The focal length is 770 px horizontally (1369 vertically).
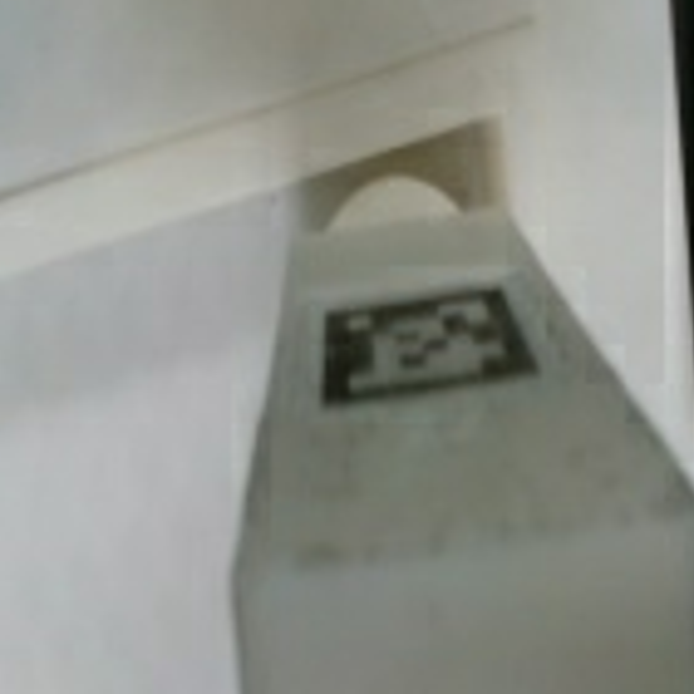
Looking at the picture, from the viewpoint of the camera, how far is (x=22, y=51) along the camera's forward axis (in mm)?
126

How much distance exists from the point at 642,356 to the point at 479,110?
0.035 m

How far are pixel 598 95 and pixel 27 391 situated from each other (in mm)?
110

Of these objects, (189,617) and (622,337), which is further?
(189,617)

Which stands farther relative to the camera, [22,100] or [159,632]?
[159,632]

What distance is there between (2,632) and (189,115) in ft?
0.249

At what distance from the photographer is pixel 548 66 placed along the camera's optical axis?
0.407ft

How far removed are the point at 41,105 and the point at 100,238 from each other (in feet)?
0.047

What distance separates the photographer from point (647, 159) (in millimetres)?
124

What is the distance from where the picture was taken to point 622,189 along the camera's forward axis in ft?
0.409

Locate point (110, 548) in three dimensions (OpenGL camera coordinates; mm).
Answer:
(-47, -23, -157)

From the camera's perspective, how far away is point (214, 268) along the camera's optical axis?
0.153 metres

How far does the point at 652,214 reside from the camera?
0.409ft

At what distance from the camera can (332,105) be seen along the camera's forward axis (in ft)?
0.413

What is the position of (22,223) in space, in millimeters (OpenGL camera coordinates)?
(-51, 11, -128)

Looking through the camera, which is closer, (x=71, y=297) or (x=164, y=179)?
(x=164, y=179)

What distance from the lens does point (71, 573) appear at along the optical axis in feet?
0.518

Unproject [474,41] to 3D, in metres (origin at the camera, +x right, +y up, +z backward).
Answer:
(0.020, 0.027, -0.124)

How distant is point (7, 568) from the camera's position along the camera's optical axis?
0.158m

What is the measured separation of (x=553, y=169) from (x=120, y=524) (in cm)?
9.2
